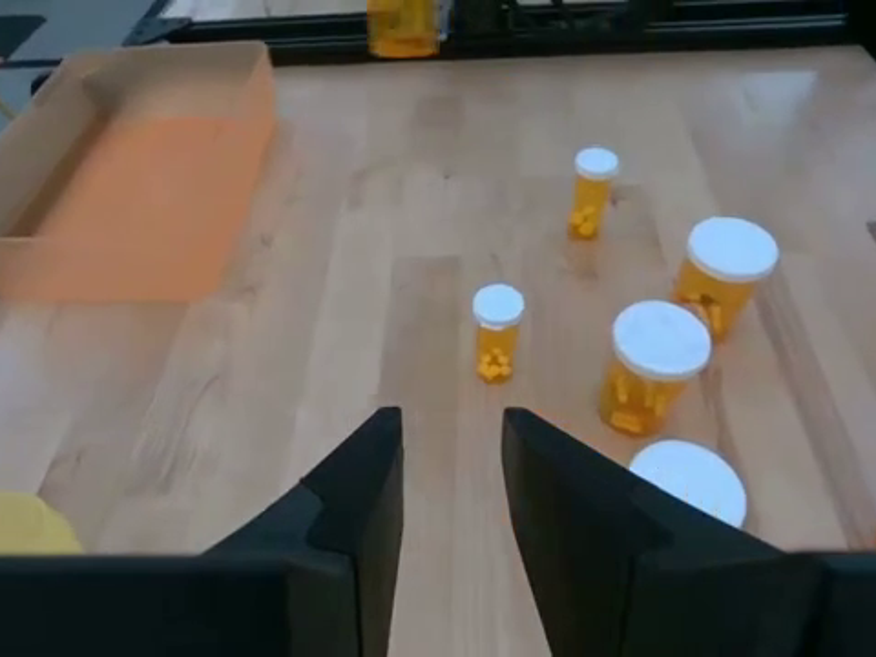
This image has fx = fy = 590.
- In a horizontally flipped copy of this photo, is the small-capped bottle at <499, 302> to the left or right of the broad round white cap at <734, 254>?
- right
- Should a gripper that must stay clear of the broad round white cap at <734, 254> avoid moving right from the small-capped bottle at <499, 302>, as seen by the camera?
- yes
